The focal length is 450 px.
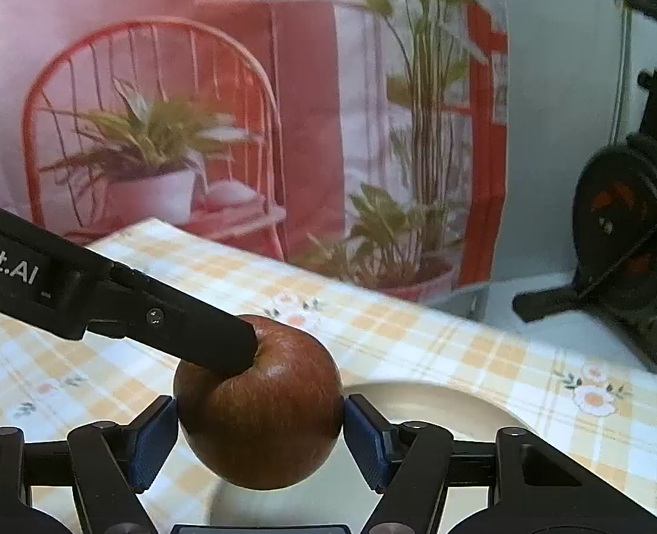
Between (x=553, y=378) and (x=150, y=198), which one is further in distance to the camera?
(x=150, y=198)

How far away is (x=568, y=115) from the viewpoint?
121.4 cm

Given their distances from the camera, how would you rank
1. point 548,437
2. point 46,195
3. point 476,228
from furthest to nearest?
point 476,228, point 46,195, point 548,437

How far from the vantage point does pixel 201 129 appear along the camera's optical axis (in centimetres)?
65.9

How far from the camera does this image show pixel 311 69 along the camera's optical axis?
2.252ft

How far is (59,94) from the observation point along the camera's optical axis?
0.545 metres

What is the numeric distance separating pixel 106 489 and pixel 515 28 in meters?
1.373

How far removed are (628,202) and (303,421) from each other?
1231mm

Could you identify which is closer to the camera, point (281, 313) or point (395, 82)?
point (281, 313)

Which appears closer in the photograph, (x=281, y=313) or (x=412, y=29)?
(x=281, y=313)

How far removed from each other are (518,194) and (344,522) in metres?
1.283

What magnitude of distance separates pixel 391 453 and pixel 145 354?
31.0 centimetres

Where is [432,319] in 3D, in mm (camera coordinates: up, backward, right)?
(-47, -404, 96)

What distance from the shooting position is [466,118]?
2.719 ft

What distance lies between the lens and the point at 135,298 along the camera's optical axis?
95 millimetres

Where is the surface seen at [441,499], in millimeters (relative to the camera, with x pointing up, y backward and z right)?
(-41, -71, 22)

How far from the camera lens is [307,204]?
0.793 m

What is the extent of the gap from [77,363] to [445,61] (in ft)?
2.542

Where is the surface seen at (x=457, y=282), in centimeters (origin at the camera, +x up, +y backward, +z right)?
(-3.2, -99.6, 29.7)

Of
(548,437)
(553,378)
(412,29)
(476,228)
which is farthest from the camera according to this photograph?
(476,228)

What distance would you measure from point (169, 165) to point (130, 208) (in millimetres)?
95

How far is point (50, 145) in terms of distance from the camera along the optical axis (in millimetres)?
570

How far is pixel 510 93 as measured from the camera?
3.784 ft
